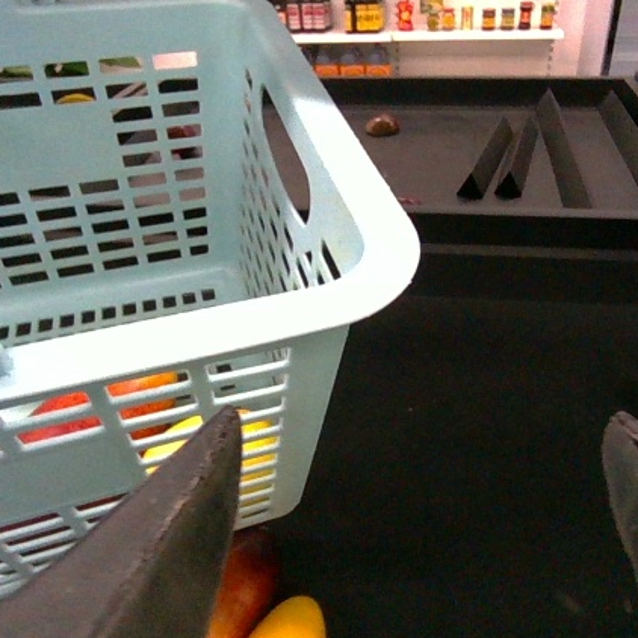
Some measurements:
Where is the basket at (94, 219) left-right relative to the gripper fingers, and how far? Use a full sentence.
Laterally, the basket at (94, 219) lies away from the gripper tips by 19.5 centimeters left.
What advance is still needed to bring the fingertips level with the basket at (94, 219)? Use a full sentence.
Measured along the approach axis, the fingertips are short of the basket at (94, 219) by 29.7 centimeters.
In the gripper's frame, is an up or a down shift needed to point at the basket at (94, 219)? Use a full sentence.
To aim directly at the basket at (94, 219), the end effector must shift, in its own frame, down.
